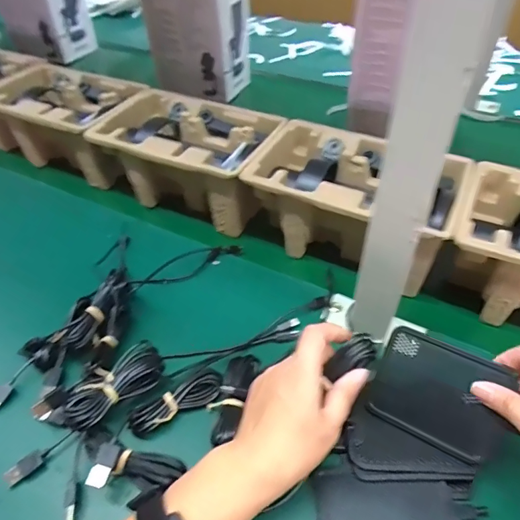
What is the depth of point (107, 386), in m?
0.376
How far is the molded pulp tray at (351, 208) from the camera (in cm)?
50.7
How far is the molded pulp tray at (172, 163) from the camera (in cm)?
59.1
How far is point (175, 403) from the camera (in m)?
0.382
